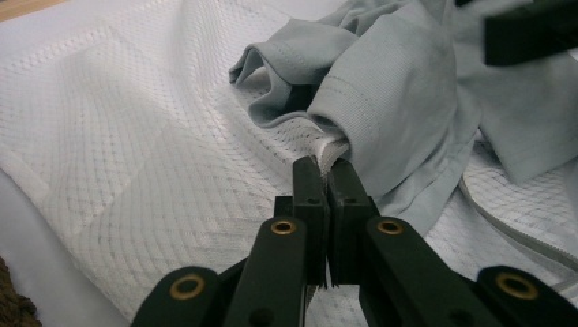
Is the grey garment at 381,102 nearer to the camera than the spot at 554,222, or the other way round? grey garment at 381,102
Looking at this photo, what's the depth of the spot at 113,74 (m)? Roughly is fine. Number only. 0.24
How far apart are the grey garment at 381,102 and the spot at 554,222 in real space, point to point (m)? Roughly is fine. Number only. 0.13
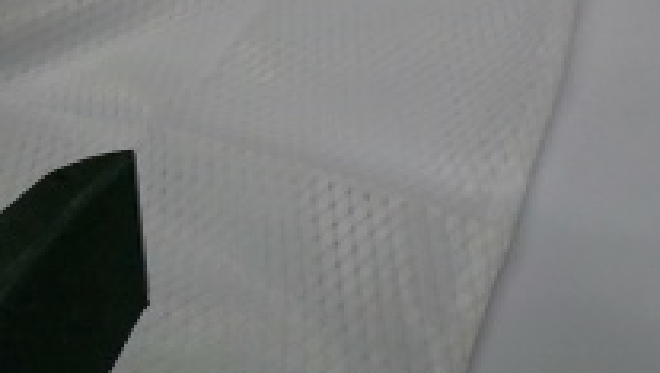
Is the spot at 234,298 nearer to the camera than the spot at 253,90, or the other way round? spot at 234,298
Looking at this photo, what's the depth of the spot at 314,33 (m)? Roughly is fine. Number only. 0.31
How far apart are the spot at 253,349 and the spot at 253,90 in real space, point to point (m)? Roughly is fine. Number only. 0.12
